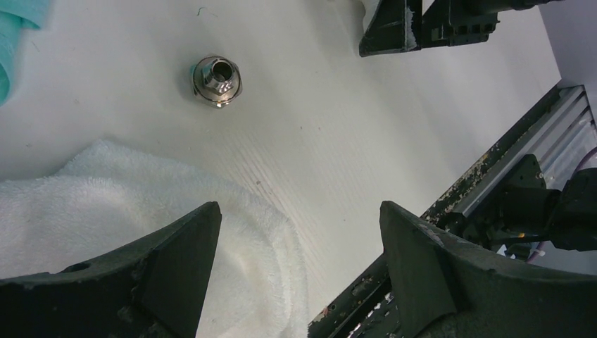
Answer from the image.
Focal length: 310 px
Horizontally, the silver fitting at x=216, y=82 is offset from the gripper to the left.
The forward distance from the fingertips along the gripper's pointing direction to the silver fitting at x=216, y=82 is 11.4 cm.
